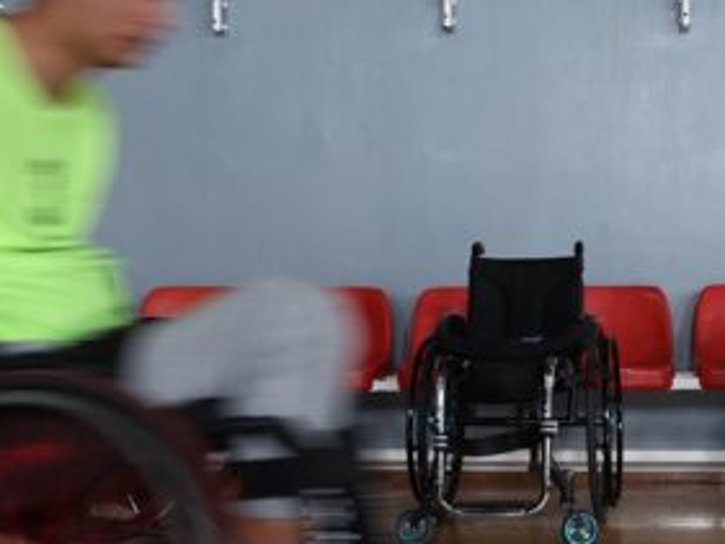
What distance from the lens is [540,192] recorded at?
16.2ft

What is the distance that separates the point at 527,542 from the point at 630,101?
5.35 feet

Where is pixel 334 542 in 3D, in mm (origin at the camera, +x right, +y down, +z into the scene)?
(-26, 254, 1531)

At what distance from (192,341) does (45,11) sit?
0.34 metres

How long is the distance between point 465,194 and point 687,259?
0.70 metres

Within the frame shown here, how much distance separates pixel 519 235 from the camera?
4.93 meters

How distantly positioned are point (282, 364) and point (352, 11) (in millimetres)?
3576

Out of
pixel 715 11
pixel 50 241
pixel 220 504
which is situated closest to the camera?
pixel 220 504

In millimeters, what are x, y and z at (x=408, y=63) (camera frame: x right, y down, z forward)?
(142, -631, 4952)

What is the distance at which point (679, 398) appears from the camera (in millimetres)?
4845

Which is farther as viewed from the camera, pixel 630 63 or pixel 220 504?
pixel 630 63

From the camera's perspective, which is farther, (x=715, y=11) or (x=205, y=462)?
(x=715, y=11)

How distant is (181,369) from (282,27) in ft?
11.7

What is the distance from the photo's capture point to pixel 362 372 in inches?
176

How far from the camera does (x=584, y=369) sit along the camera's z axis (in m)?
3.98

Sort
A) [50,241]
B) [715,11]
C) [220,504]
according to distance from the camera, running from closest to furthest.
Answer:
1. [220,504]
2. [50,241]
3. [715,11]

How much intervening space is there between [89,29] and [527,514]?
262cm

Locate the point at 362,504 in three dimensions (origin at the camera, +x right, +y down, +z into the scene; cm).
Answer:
(0, 22, 153)

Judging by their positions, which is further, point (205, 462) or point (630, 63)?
point (630, 63)

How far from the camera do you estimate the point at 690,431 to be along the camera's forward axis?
4.85 m

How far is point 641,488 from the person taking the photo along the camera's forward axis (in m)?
4.67

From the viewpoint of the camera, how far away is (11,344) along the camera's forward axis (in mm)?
1554

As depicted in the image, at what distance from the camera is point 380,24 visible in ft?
16.3
